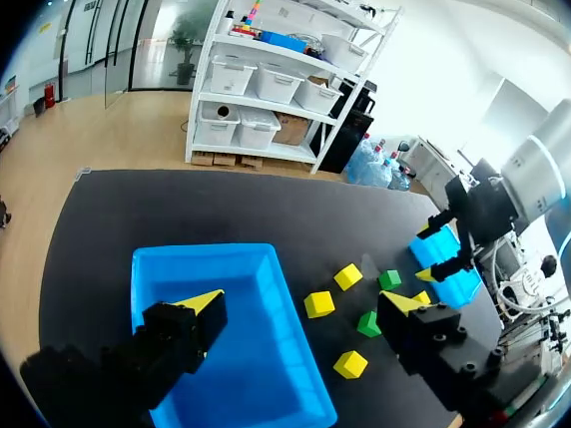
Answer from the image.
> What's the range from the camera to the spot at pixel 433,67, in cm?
165.2cm
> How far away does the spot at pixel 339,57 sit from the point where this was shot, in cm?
112.5cm
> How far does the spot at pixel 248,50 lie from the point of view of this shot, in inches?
50.3in
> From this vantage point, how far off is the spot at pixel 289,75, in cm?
128.2cm
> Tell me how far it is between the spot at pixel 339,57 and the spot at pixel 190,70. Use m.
2.139m
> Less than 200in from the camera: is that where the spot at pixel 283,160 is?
Yep
